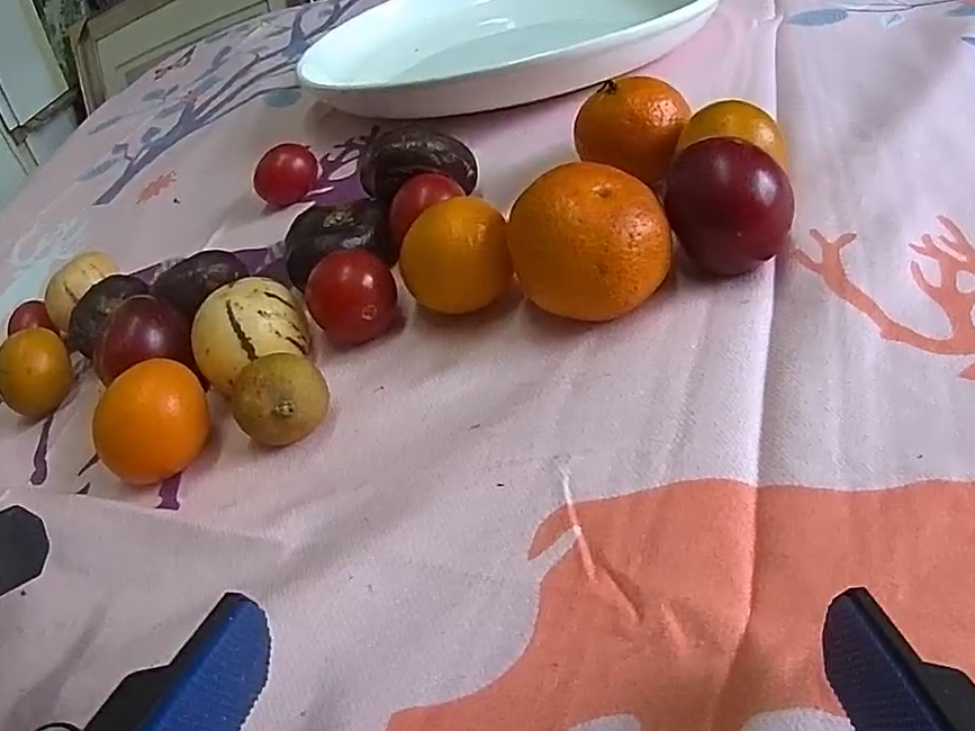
Does the red tomato located at (353,299) have a width larger than 4 cm?
No.
For the white plate and the red tomato located at (353,299), whose distance to the camera is larger?
The white plate.
